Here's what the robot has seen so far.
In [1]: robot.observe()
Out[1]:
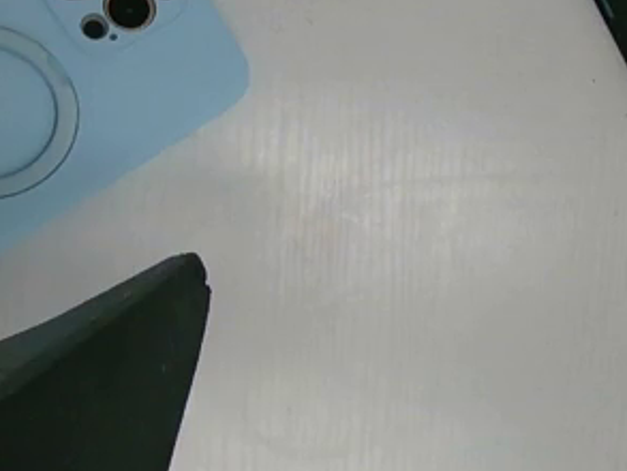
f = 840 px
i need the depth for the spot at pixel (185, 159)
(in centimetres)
Somewhere near 32 cm.
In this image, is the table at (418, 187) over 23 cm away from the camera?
yes
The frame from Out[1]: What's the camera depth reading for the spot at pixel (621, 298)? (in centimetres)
Looks like 37 cm.
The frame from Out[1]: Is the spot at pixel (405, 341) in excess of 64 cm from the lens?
no
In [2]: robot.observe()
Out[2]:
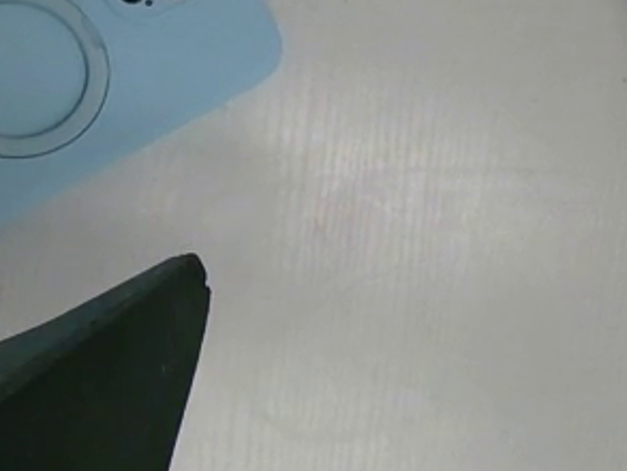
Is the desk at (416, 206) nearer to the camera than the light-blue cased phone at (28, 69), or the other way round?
It's the light-blue cased phone.
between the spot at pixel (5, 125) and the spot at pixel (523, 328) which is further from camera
The spot at pixel (523, 328) is further away.
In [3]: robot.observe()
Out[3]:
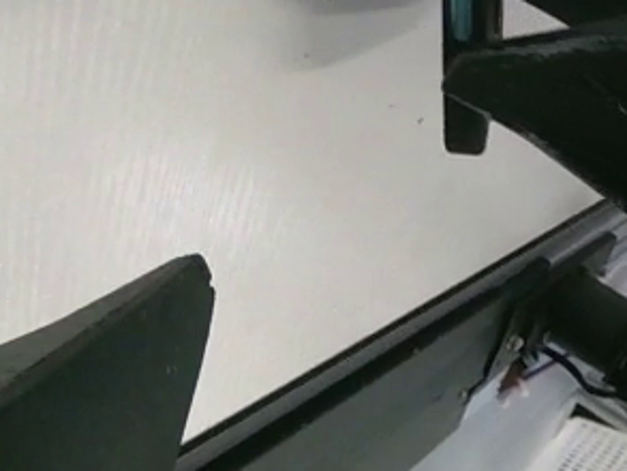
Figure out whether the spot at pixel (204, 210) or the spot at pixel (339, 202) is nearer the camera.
I'd say the spot at pixel (204, 210).
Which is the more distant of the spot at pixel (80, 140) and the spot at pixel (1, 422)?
The spot at pixel (80, 140) is the farther one.
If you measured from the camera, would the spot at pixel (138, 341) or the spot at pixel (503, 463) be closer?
That would be the spot at pixel (138, 341).
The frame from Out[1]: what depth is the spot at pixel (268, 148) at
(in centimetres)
32 cm, roughly.
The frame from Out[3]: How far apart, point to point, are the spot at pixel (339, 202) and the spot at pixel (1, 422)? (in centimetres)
roughly 24 cm
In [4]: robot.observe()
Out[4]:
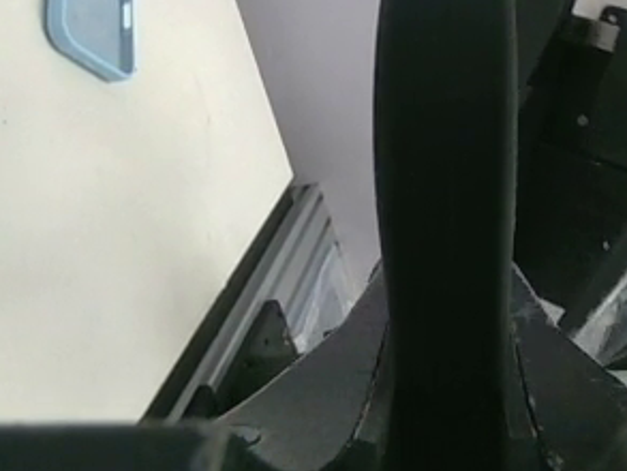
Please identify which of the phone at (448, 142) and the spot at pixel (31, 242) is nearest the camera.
Looks like the phone at (448, 142).
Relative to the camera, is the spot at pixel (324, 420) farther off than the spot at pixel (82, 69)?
no
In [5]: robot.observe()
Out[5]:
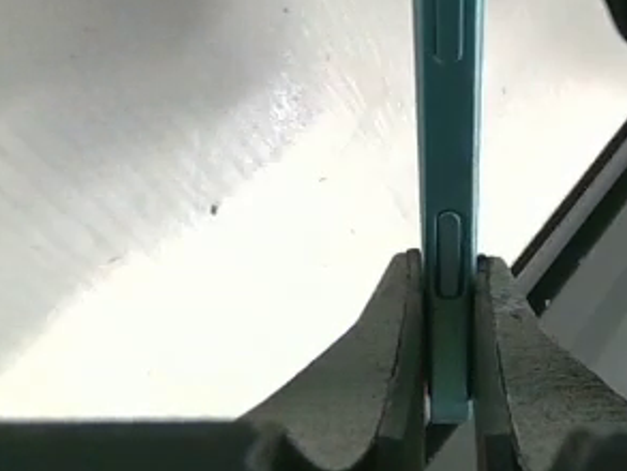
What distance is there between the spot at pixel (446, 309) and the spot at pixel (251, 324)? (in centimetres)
12 cm
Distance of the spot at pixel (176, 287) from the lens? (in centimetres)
Roughly 22 cm.
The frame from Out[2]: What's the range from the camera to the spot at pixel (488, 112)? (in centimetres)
It's 33 cm away.
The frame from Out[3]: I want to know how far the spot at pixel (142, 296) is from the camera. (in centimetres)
I'd say 13 cm.
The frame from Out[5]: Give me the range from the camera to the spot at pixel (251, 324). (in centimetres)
Roughly 24 cm from the viewpoint.
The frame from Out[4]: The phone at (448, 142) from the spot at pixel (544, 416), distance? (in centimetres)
It comes to 3 cm.
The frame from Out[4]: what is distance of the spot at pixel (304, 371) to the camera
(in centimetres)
Somewhere near 10 cm.
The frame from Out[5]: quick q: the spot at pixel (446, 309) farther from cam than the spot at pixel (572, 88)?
no
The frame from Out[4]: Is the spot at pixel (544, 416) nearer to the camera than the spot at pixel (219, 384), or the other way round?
That's the spot at pixel (544, 416).
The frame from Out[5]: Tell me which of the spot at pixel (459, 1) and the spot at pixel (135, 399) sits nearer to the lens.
The nearer one is the spot at pixel (459, 1).
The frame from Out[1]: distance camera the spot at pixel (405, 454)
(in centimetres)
I'd say 35 cm.
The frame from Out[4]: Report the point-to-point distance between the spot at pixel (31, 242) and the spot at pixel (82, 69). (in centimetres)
Around 13 cm, point to point.
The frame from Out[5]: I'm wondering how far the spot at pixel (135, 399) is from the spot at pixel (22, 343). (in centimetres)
I'd say 4 cm.
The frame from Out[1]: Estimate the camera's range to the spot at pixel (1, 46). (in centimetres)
Maybe 29 cm.
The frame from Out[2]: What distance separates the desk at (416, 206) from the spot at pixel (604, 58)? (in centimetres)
I get 11 cm.
